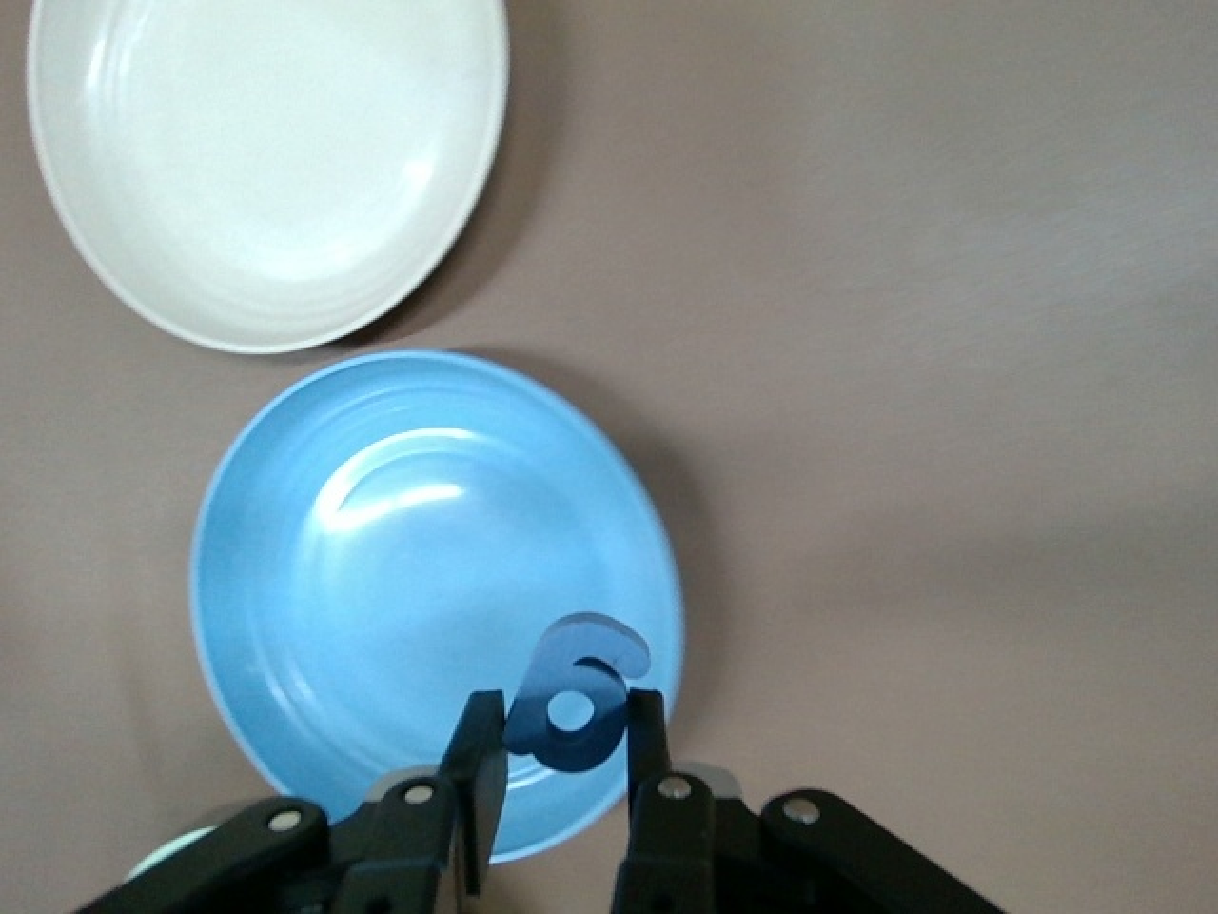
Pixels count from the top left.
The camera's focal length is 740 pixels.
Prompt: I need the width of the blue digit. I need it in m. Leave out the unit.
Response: 0.021

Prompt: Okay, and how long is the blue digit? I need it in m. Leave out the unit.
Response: 0.032

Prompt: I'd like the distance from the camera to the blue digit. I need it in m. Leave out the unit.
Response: 0.149

